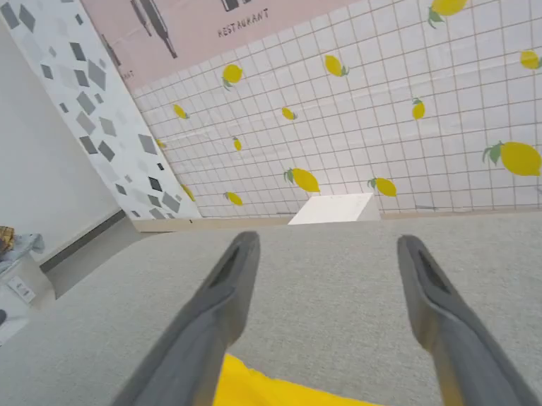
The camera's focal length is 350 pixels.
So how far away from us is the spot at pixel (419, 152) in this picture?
846 mm

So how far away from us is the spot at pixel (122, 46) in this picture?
1202 mm

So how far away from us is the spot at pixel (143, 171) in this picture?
1554 mm

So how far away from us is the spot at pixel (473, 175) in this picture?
798 mm

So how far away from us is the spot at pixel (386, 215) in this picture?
996 mm

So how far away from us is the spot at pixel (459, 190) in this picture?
837 mm

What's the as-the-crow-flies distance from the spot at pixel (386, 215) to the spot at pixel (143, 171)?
1049 mm

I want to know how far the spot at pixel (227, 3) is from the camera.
917 mm

